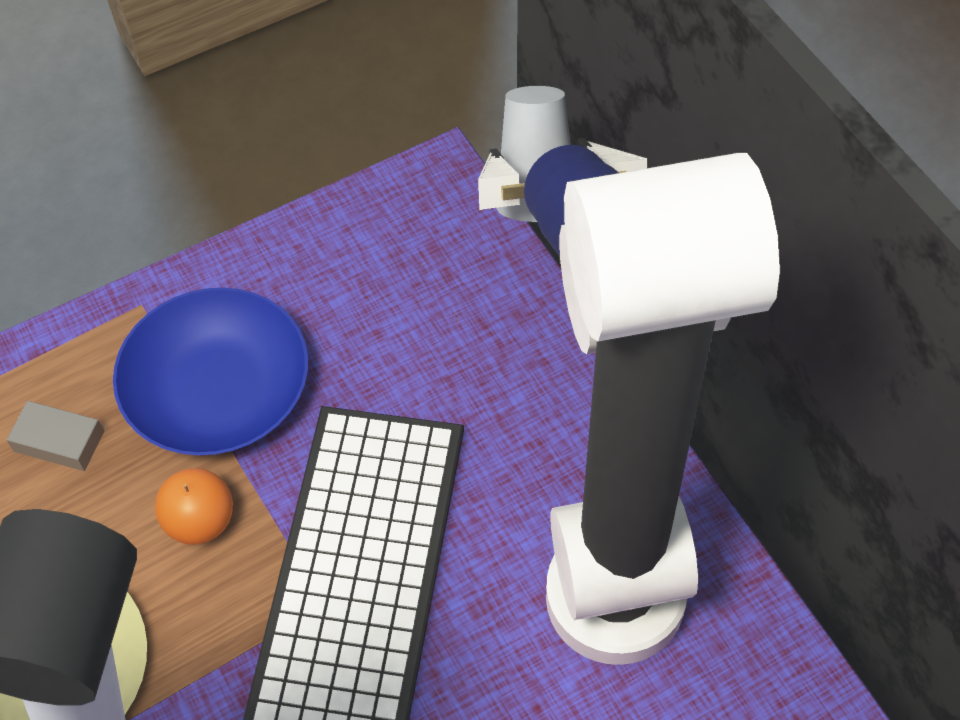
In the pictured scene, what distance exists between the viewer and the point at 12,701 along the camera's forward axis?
46.24 inches

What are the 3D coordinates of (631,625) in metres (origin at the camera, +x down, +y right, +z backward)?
(0.214, 0.122, -1.166)

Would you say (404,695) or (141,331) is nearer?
(404,695)

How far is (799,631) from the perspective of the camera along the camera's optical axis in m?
1.20

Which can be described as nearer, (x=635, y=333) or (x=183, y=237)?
(x=635, y=333)

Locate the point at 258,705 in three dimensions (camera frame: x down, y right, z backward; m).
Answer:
(0.276, -0.177, -1.157)

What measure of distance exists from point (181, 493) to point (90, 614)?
1.931 feet

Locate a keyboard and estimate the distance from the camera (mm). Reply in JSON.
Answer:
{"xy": [358, 570], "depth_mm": 1218}

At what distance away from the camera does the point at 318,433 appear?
4.221 ft

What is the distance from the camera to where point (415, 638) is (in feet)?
3.89

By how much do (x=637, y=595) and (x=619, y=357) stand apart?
1.046 feet

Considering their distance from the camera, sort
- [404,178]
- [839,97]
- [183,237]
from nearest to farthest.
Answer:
[839,97] < [404,178] < [183,237]

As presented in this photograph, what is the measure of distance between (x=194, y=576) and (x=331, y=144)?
1.43m

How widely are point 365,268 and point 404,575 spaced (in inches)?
12.91

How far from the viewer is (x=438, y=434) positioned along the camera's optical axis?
1.28 m

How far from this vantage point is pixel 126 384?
130.2 centimetres

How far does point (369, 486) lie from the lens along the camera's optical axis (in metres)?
1.25

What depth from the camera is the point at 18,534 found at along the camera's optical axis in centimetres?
63.1
